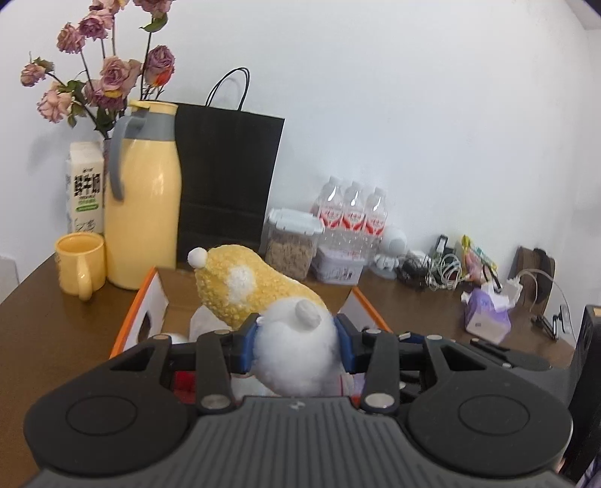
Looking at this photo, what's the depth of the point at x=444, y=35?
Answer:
56.8 centimeters.
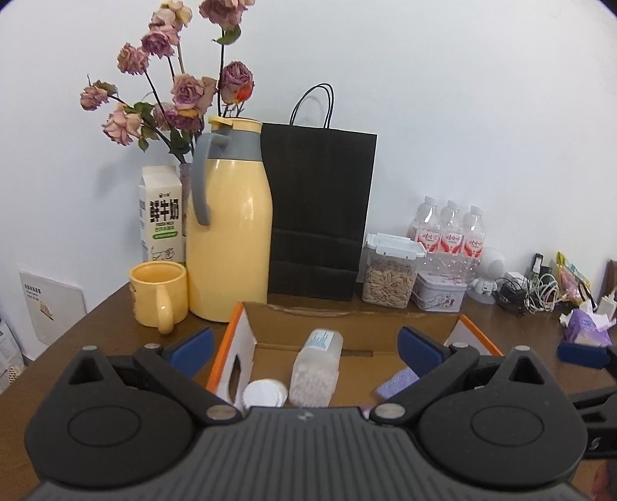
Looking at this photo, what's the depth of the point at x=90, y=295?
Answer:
72.9 centimeters.
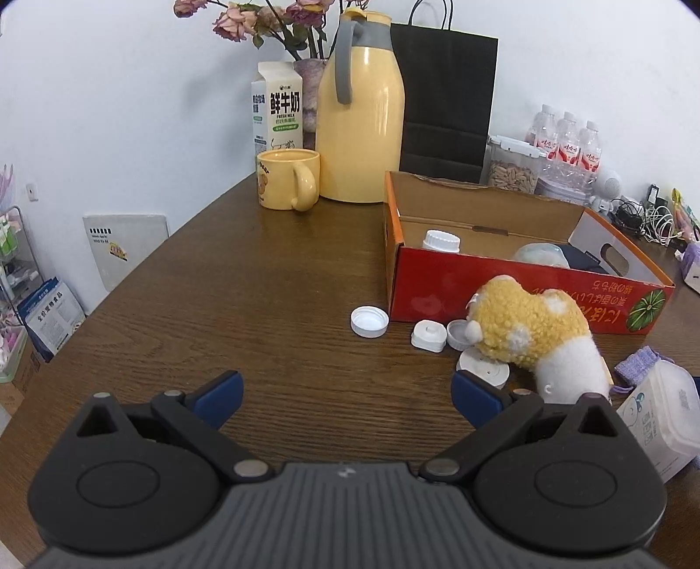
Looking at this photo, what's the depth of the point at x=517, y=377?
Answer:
22.1 centimeters.
